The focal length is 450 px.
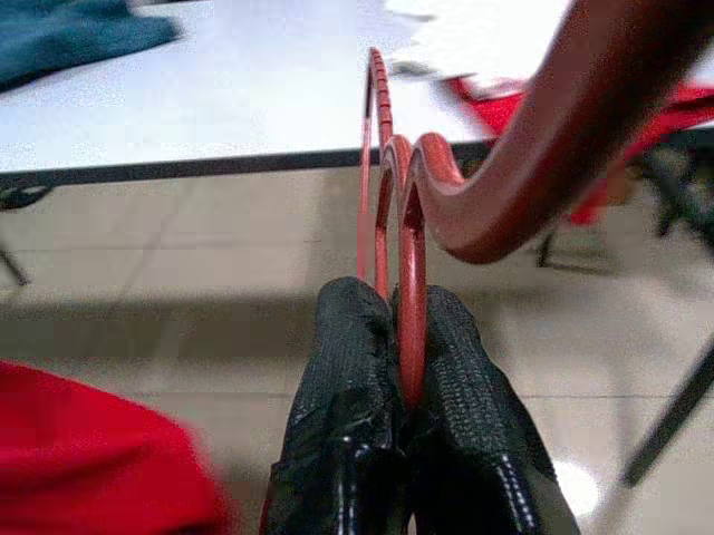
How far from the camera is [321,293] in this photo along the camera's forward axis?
0.287ft

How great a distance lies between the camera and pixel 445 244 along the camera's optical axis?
0.06 m

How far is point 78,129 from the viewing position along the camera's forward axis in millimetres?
448

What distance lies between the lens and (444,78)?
405 millimetres

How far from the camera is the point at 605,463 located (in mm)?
845

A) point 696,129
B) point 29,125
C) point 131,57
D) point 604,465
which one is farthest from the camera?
point 604,465

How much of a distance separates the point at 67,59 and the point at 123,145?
11.33 inches

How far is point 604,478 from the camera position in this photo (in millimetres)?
827

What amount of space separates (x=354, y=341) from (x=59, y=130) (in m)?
0.51

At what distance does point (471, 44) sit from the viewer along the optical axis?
0.42 meters

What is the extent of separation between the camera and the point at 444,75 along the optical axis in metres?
0.40

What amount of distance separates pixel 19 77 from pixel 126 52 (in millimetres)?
140

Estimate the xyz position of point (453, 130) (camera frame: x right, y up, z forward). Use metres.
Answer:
(0.077, 0.107, 0.363)

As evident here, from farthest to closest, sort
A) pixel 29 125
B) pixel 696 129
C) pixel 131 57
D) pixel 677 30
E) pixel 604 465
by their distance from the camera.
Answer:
pixel 604 465, pixel 131 57, pixel 29 125, pixel 696 129, pixel 677 30

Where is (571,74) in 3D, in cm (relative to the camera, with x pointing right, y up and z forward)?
(2.5, 2.2, 5.2)

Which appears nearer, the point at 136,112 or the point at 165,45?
the point at 136,112

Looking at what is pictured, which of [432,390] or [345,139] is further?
[345,139]

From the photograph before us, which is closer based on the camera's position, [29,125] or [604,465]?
[29,125]

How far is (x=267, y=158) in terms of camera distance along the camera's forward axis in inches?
14.43

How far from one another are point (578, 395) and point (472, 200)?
103.3 centimetres

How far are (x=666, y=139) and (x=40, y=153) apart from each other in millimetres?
527

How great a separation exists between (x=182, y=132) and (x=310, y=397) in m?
0.42

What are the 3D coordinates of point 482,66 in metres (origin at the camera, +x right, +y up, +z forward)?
(0.109, 0.173, 0.393)
